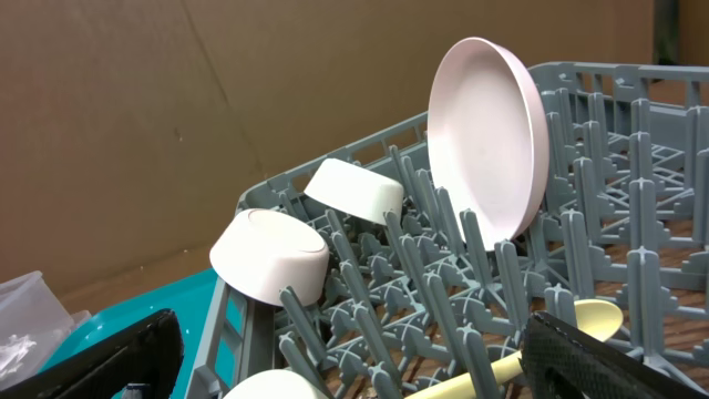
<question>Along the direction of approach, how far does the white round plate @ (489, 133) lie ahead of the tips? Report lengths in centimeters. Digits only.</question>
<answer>26.4</answer>
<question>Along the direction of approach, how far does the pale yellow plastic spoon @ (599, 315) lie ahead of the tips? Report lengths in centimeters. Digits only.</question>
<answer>10.9</answer>
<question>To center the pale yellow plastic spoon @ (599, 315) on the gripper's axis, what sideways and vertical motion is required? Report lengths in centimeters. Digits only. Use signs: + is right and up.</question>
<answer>+16.2, -9.5</answer>
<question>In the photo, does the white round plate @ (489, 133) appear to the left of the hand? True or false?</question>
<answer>false</answer>
